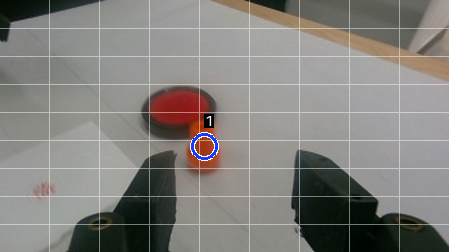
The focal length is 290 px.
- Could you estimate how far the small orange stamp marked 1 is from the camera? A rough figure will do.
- 21 cm
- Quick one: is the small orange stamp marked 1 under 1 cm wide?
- no
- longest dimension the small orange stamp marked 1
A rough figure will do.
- 4 cm
